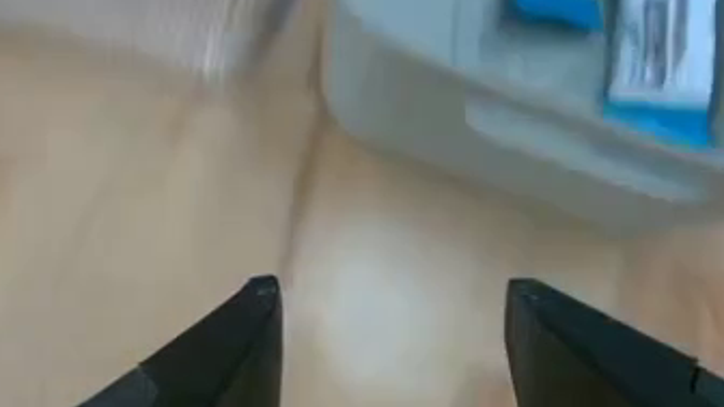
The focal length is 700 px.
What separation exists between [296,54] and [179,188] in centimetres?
5.4

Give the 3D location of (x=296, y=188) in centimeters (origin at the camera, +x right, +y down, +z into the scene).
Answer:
(-2.0, -0.4, 20.5)

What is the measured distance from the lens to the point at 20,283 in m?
0.185

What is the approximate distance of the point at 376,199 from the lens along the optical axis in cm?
20.9

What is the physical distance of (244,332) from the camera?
84 millimetres

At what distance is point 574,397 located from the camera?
0.276 ft

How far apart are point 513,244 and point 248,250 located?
80 mm

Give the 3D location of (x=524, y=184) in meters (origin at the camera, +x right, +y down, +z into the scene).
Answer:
(0.045, -0.006, 0.198)

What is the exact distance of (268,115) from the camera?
0.208 m

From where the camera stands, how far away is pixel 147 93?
0.202 m

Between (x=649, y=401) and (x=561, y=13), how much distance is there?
0.175 metres

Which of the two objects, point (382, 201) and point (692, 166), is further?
point (382, 201)

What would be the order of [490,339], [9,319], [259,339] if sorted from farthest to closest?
[490,339] → [9,319] → [259,339]

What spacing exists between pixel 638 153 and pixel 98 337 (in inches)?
5.59

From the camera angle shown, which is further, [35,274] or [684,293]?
[684,293]

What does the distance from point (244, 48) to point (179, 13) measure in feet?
0.073

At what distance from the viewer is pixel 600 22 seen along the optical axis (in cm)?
22.4

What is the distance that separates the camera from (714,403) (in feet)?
0.224

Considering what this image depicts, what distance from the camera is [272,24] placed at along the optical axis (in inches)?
8.40

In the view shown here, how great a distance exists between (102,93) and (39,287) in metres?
0.058

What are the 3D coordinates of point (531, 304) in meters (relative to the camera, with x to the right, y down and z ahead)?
(0.023, 0.014, 0.097)

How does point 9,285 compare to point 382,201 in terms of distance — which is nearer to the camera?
point 9,285

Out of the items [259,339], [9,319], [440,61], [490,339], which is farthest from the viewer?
[490,339]
